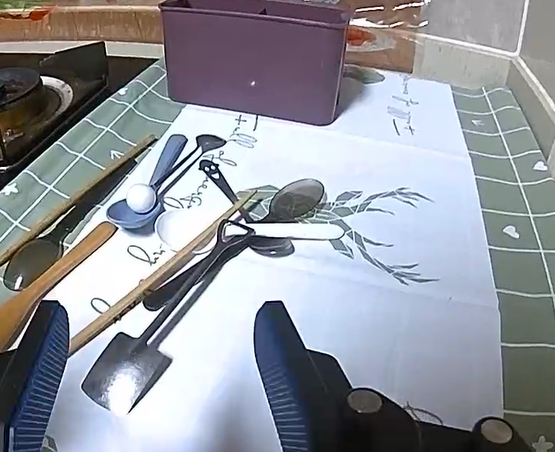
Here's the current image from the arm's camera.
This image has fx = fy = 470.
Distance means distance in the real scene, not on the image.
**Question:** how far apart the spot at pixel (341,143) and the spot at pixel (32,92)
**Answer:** Roughly 32.0 centimetres

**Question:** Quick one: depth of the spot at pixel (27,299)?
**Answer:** Roughly 26.2 centimetres

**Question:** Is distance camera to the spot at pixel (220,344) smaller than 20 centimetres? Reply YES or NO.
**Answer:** NO

